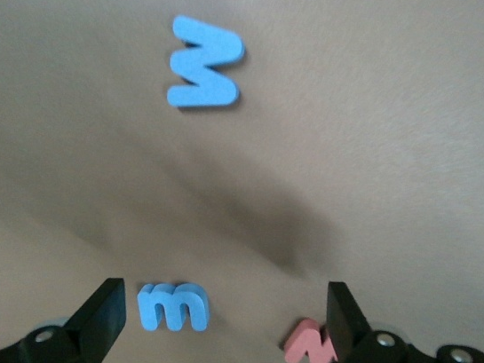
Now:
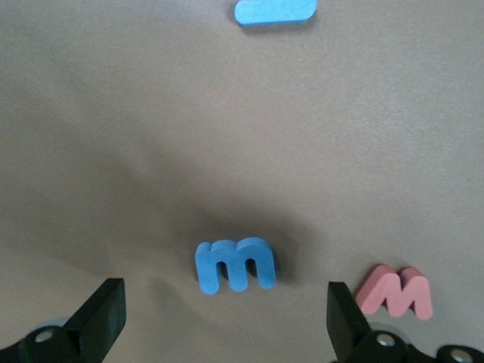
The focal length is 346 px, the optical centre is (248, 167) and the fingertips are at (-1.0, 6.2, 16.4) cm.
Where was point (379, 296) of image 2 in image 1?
[301, 349]
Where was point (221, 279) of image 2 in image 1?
[159, 318]
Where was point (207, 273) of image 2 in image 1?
[147, 312]
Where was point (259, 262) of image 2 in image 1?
[192, 307]
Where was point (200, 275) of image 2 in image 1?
[141, 313]
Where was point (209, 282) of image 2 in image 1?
[149, 320]
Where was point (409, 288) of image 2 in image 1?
[329, 345]
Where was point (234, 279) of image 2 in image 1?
[171, 319]
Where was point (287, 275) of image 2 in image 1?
[219, 320]
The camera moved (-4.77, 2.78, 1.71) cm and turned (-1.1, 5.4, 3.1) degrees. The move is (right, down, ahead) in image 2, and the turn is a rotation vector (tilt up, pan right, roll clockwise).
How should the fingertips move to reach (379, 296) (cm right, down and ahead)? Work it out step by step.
Same point in image 1: (301, 349)
Lens distortion: small
Corrected for the turn = (301, 349) rotated by (1.1, -5.4, -3.1) degrees = (277, 336)
Shift in x = 277 - 379 = -102 px
Pixels from centre = 277 - 248 = 29 px
Depth = (focal length * move right - pixels from centre * move ahead) / shift = (346 * (-4.77) - 29 * 1.71) / (-102) = (-1650.42 - 49.59) / (-102) = -1700.01 / (-102) = 16.7 cm
Right of the camera = (x - centre x) * depth / focal length = (379 - 248) * 16.7 / 346 = 6.3 cm
Down from the camera = (y - centre y) * depth / focal length = (296 - 167) * 16.7 / 346 = 6.2 cm
Offset = (right, down, depth) - fingertips = (6.3, 6.2, 16.7) - (-1.0, 6.2, 16.4) = (7.3, 0.0, 0.3) cm
Is that point where the fingertips would close? no
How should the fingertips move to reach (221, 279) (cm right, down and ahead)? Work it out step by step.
Same point in image 1: (159, 318)
Lens distortion: small
Corrected for the turn = (159, 318) rotated by (1.1, -5.4, -3.1) degrees = (133, 320)
Shift in x = 133 - 221 = -88 px
Pixels from centre = 133 - 248 = -115 px
Depth = (focal length * move right - pixels from centre * move ahead) / shift = (346 * (-4.77) - (-115) * 1.71) / (-88) = (-1650.42 - (-196.65)) / (-88) = -1453.77 / (-88) = 16.5 cm
Right of the camera = (x - centre x) * depth / focal length = (221 - 248) * 16.5 / 346 = -1.3 cm
Down from the camera = (y - centre y) * depth / focal length = (279 - 167) * 16.5 / 346 = 5.3 cm
Offset = (right, down, depth) - fingertips = (-1.3, 5.3, 16.5) - (-1.0, 6.2, 16.4) = (-0.3, -0.9, 0.1) cm
Is that point where the fingertips would close? yes
